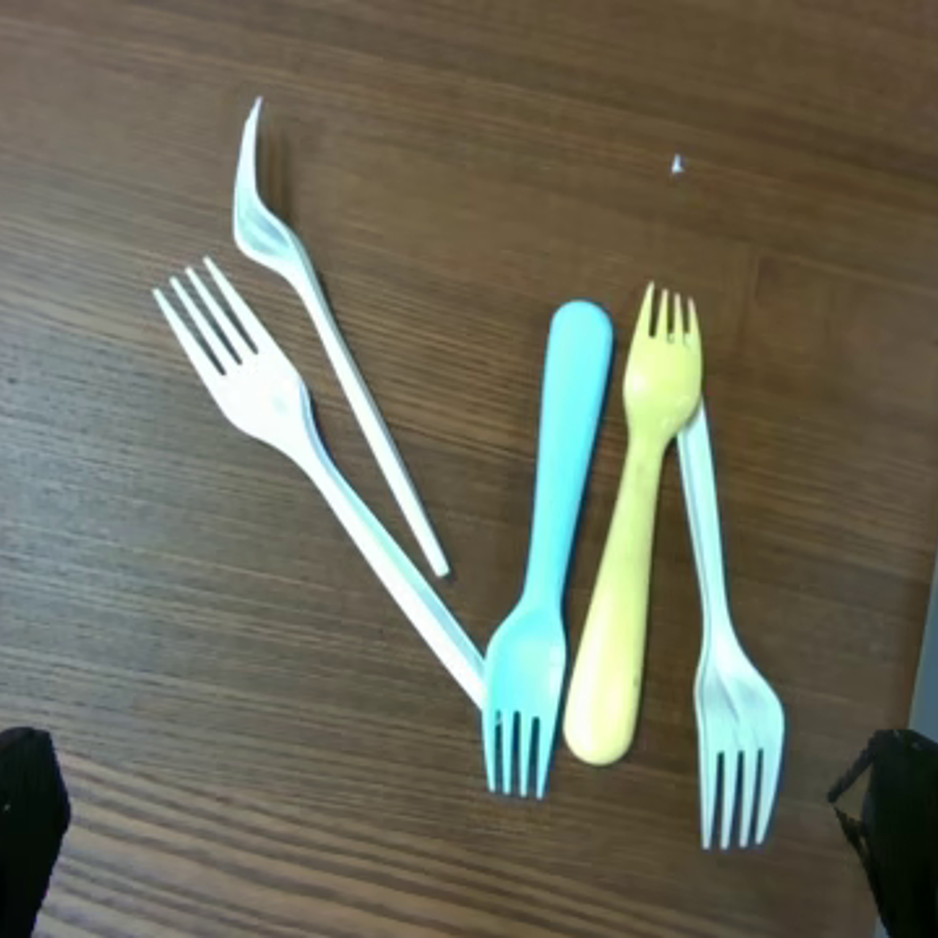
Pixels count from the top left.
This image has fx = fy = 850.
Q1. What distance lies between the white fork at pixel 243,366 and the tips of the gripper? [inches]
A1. 8.0 inches

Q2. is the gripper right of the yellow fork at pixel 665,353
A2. no

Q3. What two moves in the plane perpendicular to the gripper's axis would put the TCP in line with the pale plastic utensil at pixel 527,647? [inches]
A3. 0.7 inches to the right and 3.6 inches down

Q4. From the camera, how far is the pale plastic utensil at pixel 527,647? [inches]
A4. 10.3 inches

